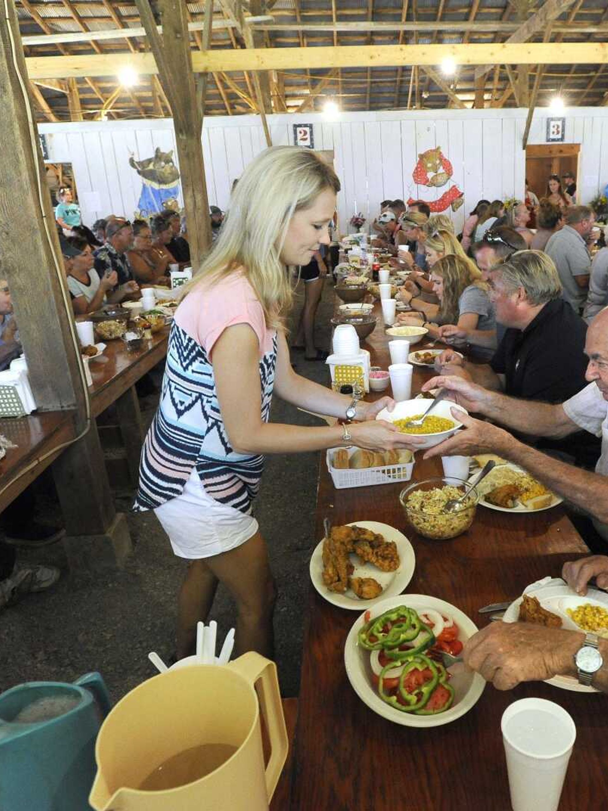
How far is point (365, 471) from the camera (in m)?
2.03
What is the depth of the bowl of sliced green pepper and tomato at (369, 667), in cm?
118.8
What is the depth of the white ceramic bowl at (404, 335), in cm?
400.8
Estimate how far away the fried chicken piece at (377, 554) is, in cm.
152.6
